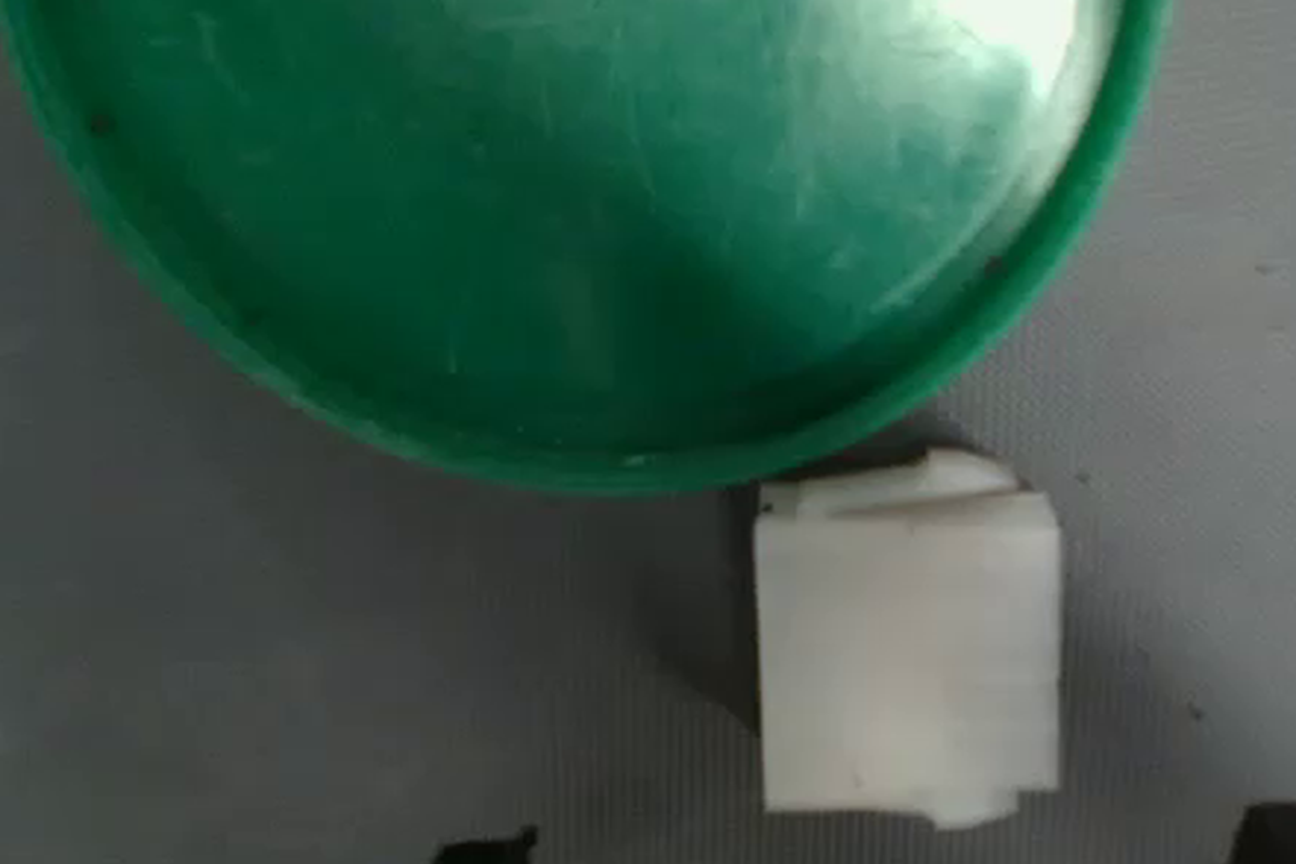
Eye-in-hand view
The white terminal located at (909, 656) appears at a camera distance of 14.5cm.
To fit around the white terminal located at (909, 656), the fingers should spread 2.5cm.
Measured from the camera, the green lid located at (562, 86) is 14.1cm away.
